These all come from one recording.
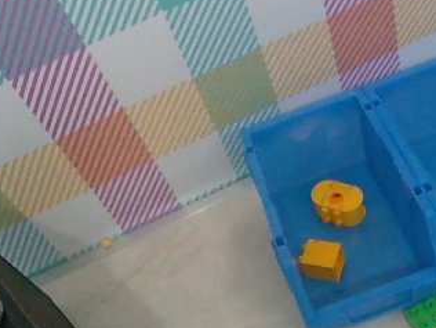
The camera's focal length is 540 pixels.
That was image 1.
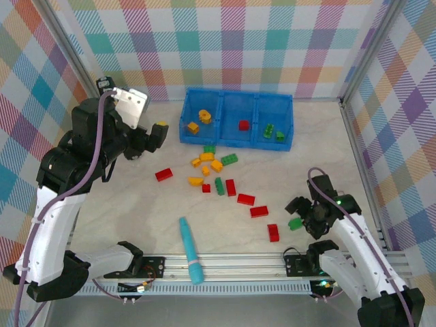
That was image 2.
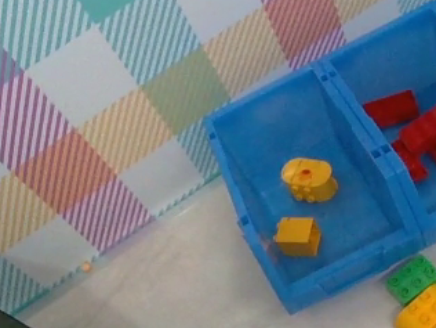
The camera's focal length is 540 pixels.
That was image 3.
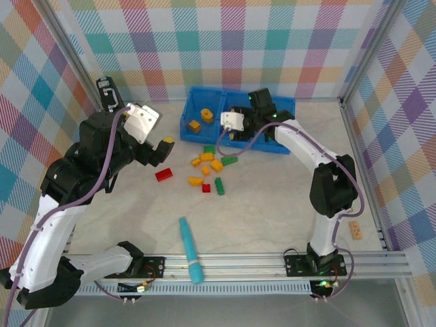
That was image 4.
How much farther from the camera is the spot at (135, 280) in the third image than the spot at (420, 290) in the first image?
18.5 cm
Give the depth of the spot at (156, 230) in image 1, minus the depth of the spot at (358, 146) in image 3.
18.2 cm
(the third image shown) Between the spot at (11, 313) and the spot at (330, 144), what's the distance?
48.6 cm
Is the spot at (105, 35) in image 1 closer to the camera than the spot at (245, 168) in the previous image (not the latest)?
yes
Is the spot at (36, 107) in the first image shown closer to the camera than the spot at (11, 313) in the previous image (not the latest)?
yes
